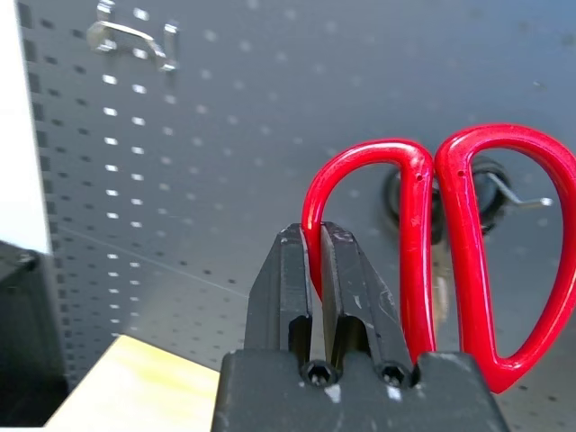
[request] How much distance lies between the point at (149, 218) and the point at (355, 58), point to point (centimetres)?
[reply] Estimated: 20.4 centimetres.
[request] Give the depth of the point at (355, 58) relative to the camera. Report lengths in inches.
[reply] About 8.1 inches.
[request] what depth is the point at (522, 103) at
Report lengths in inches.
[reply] Somewhere near 7.8 inches.
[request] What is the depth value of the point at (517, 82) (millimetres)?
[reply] It's roughly 194 millimetres from the lens.
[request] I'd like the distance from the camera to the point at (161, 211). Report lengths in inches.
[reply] Roughly 11.5 inches from the viewpoint.
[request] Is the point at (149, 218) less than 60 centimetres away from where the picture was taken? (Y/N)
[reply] Y
